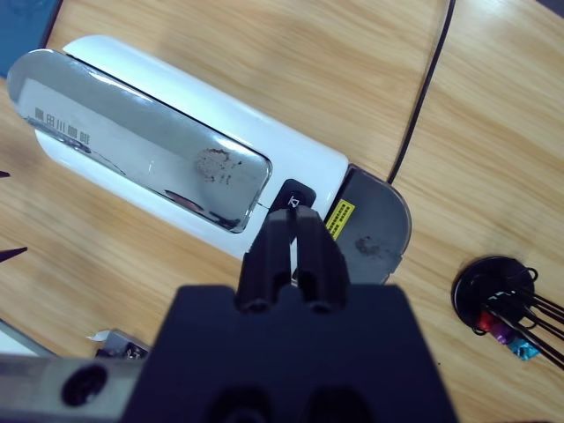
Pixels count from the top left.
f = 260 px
If you stretched a string from the grey tank lid seen at (374, 225) straight to point (404, 231), how long would it be, in m? Round it. Leave out the unit.
=> 0.02
Compute the depth of the grey tank lid seen at (374, 225) in camera coordinates. (in m) Round it. Leave out the unit.
=> 0.20
Find the distance between point (205, 233) and the camera. (in m) Round it. Leave out the unit.
=> 0.17
Along the viewing direction, how far away is point (404, 231), in m? Round it. Leave out the unit.
=> 0.20
Of point (397, 245) and point (541, 392), is the latter farther from the camera?
=> yes
Give the 3D distance separating point (397, 245) and point (141, 226). (in m) Round it. Leave out the unit.
=> 0.36
As seen in the photo, which lies farther from the camera: point (139, 151) or point (141, 226)?
=> point (141, 226)
camera to point (439, 141) distance pls
(in m) Round it. Leave out the unit.
=> 0.34
